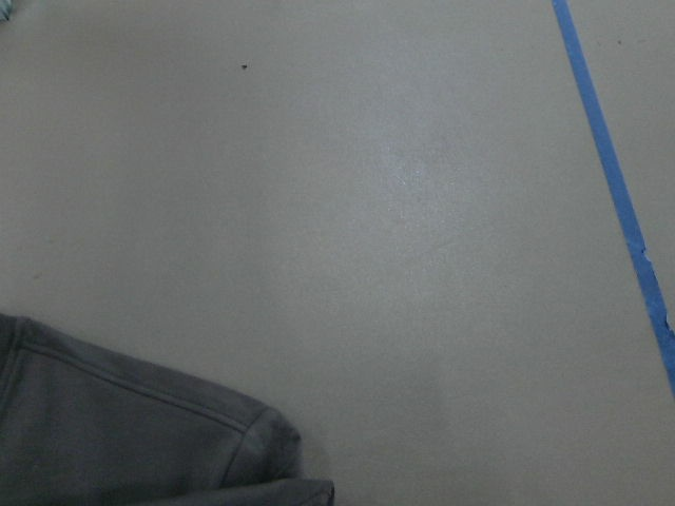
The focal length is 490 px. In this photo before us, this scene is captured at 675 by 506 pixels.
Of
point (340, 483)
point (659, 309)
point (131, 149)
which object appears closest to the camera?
point (340, 483)

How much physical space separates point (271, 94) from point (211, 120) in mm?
41

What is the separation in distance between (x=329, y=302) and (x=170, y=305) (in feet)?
0.275

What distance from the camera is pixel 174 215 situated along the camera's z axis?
10.91 inches

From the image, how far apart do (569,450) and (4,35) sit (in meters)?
0.425

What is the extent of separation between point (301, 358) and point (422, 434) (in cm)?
6.9

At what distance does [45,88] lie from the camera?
1.026 ft

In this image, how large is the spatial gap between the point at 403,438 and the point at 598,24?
0.299 m

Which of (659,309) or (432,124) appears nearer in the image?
(659,309)

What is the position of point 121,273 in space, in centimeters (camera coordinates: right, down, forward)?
(-11.7, 1.2, 26.4)

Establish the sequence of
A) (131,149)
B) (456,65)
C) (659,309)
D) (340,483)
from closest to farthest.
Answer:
(340,483), (659,309), (131,149), (456,65)

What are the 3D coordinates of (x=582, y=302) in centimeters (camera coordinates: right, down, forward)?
(12.8, 2.7, 25.6)

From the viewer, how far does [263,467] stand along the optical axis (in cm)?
22.6

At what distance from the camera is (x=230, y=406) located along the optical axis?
23.7 cm

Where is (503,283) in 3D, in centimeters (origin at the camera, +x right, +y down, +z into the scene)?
(8.8, 1.7, 26.0)

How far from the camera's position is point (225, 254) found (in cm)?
26.8

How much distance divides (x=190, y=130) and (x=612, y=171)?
0.831 feet

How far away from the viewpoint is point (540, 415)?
0.234 metres

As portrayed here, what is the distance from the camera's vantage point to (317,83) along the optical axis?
0.312m

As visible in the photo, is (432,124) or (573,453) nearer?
(573,453)

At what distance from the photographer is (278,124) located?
11.83 inches

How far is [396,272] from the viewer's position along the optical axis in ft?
0.862

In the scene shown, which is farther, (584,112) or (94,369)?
(584,112)
